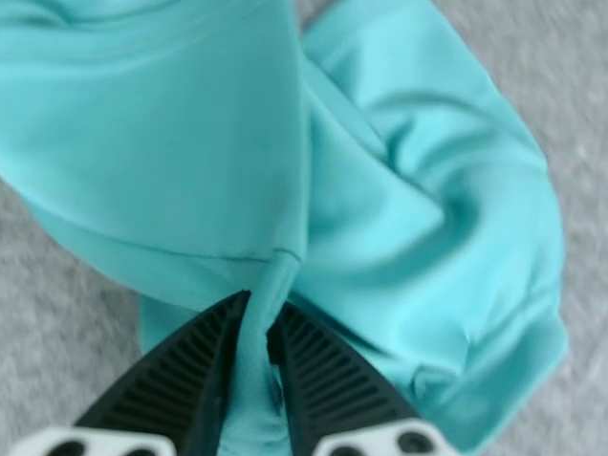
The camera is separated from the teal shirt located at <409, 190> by 0.144 meters.
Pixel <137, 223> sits 0.149 meters from the camera.
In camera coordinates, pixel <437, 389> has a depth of 0.146 meters.
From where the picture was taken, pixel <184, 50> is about 0.157 meters away.
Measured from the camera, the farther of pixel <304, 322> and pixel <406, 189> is pixel <406, 189>.
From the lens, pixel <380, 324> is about 0.135 meters away.
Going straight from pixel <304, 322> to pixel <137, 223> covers 0.072 meters.
